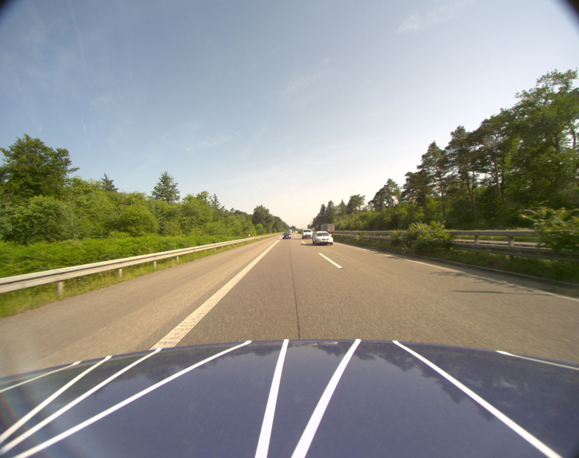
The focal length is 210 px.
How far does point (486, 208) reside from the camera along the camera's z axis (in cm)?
4392

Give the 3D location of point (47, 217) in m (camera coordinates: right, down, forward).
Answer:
(-26.58, -1.20, 22.99)

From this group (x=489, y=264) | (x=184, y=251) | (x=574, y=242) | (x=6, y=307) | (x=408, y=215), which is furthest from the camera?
(x=408, y=215)

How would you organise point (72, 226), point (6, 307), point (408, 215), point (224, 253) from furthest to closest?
point (408, 215) → point (72, 226) → point (224, 253) → point (6, 307)

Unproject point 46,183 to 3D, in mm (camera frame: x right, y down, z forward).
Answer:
(-36345, -6728, 31352)

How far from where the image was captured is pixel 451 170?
43.8 meters

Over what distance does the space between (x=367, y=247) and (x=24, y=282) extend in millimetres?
18274

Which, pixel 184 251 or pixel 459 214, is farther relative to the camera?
pixel 459 214

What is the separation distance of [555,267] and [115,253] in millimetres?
13760

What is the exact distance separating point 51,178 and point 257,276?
42546mm

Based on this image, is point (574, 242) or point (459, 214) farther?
point (459, 214)

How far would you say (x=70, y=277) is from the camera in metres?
5.73

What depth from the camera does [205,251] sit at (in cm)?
1516

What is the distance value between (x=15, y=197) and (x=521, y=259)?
50.3 m

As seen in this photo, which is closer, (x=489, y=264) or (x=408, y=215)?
(x=489, y=264)

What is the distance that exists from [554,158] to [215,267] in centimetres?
4014

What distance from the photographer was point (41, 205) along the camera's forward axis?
2340 centimetres

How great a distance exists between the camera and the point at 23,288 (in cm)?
474

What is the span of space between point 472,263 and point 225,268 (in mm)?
10188

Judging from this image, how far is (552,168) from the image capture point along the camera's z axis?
28.4m

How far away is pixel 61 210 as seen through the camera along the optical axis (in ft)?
77.5

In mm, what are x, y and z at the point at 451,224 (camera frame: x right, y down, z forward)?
(37792, -924, 50204)

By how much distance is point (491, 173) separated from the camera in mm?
41857
